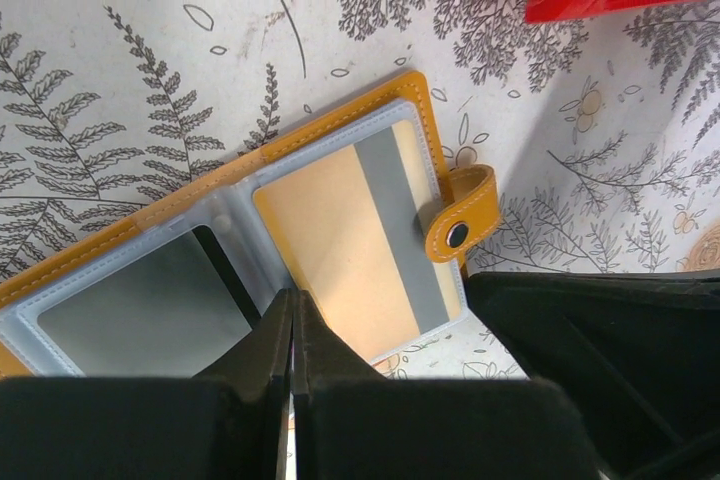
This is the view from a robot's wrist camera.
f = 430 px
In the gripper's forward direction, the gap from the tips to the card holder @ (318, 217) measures 0.013 m.
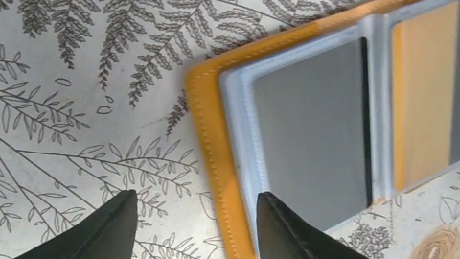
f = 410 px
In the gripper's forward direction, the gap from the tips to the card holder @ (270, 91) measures 0.035 m.
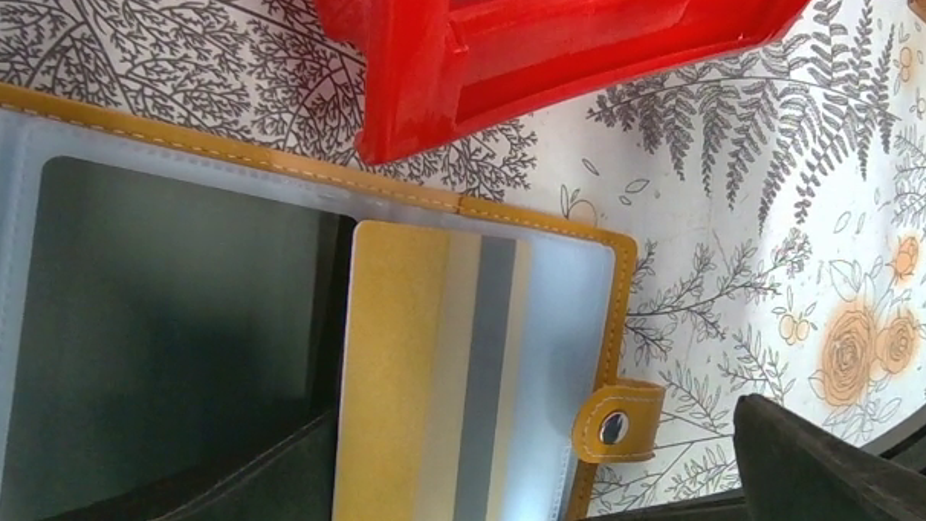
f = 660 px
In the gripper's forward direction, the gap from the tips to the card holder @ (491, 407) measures 0.005 m.
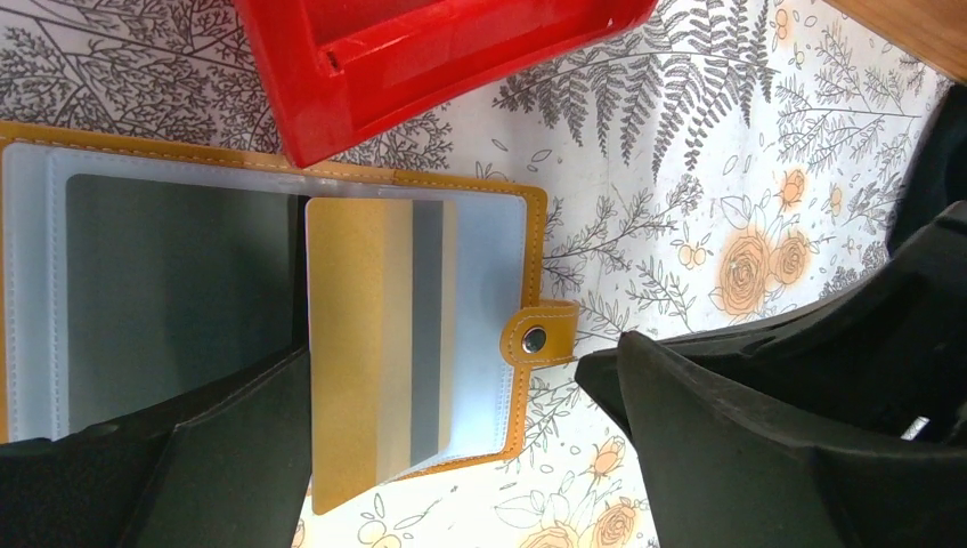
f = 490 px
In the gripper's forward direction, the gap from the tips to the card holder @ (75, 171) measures 0.011 m.
